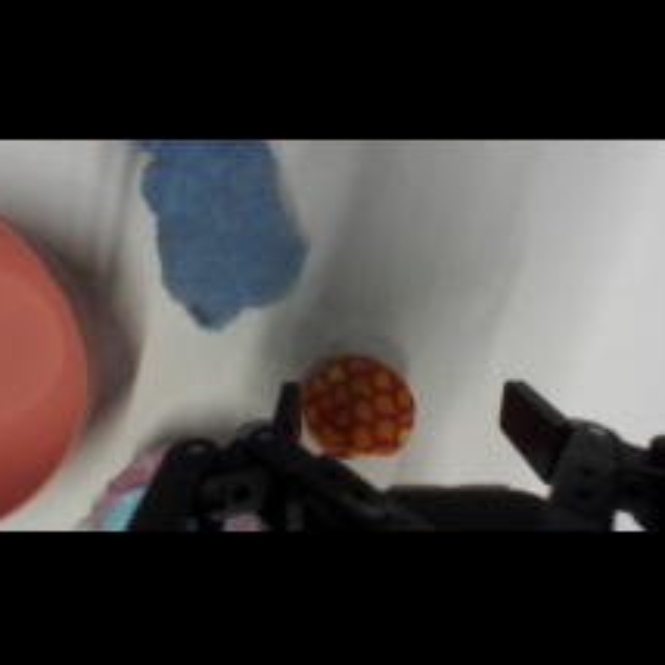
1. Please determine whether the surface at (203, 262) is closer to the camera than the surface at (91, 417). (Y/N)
Y
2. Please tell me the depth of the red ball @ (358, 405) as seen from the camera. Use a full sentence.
The red ball @ (358, 405) has a depth from the camera of 0.201 m.
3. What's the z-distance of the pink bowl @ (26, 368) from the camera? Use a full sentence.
The camera is separated from the pink bowl @ (26, 368) by 0.223 m.
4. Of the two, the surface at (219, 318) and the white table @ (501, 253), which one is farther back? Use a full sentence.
When the surface at (219, 318) and the white table @ (501, 253) are compared by camera distance, the farther is the white table @ (501, 253).
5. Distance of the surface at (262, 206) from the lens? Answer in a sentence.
The distance between the camera and the surface at (262, 206) comes out to 0.183 m.
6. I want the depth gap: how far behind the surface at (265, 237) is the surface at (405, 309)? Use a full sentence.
In this image, the surface at (405, 309) is behind the surface at (265, 237) by roughly 0.068 m.
